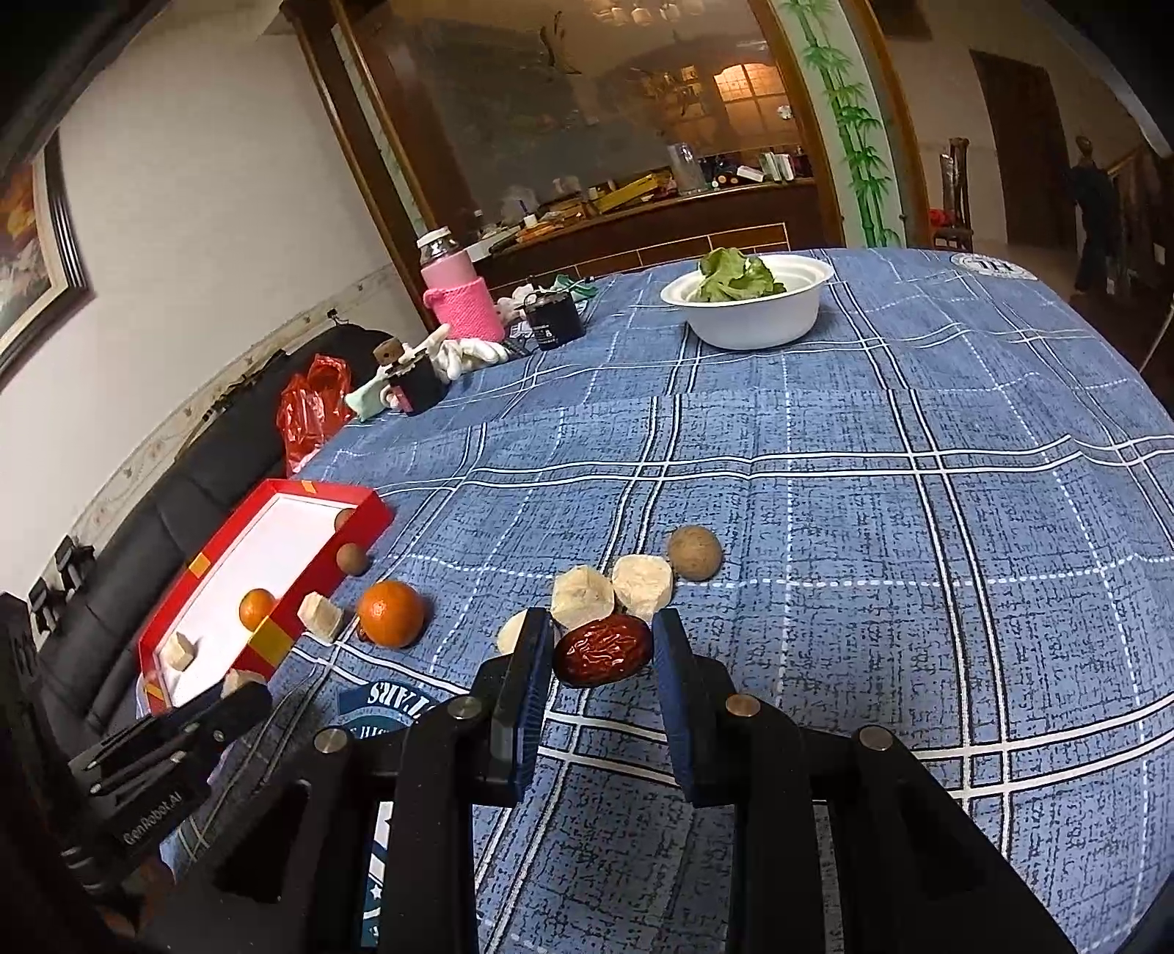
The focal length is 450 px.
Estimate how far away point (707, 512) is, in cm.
21.3
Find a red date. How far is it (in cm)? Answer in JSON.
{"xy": [602, 652], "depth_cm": 10.9}
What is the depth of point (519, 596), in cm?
21.3
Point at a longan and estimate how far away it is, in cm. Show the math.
Pixel: (693, 553)
Opposite edges: (681, 526), (708, 580)
Size in pixels = √((708 - 681)² + (580 - 526)²) = 60 px
Real size ≈ 2.5 cm
Distance from the camera = focal length · real size / size in pixels = 450 · 2.5 / 60 = 18.8 cm
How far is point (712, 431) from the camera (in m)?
0.265
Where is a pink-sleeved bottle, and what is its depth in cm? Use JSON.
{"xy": [458, 294], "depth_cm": 51.5}
